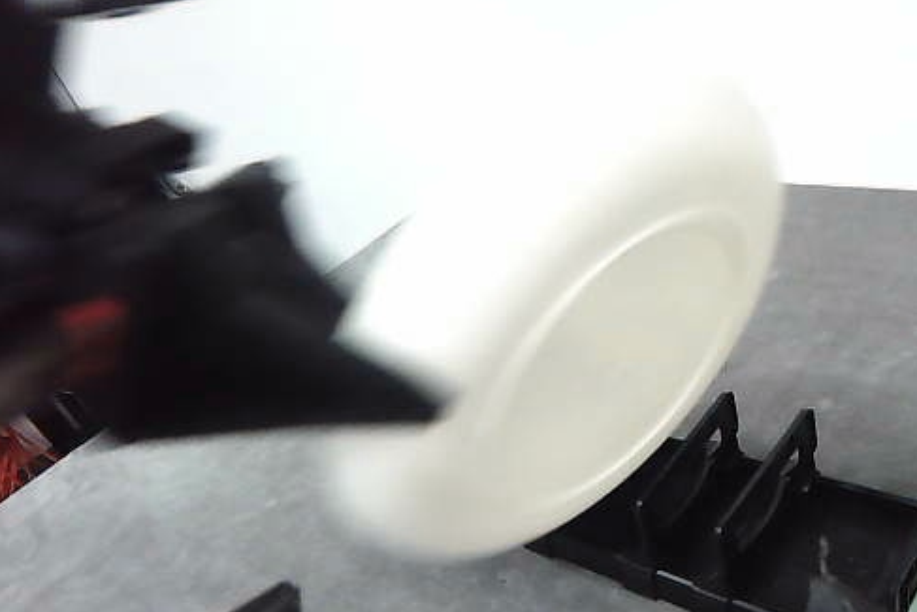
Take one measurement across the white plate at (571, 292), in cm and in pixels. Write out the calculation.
Physical size ≈ 19.1 cm
Edge pixels: (354, 522), (749, 108)
Size in pixels = √((749 - 354)² + (522 - 108)²) = 572 px
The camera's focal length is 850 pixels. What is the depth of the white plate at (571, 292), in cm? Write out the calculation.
Distance = focal length · physical size / size in pixels = 850 · 19.1 / 572 = 28.4 cm
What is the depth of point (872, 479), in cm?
53.1
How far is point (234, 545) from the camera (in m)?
0.67
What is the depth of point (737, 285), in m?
0.34
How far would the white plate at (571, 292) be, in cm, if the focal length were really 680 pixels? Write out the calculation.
Distance = focal length · physical size / size in pixels = 680 · 19.1 / 572 = 22.7 cm
